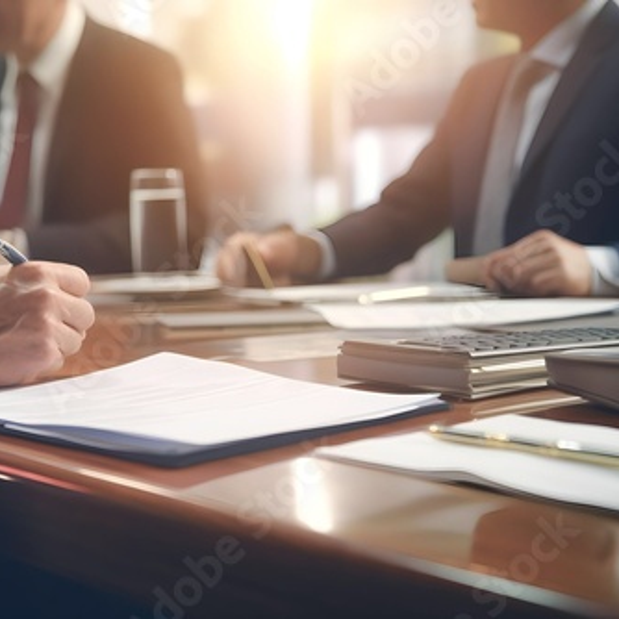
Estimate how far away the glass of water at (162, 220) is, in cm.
216.2
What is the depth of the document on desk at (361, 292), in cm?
193.7
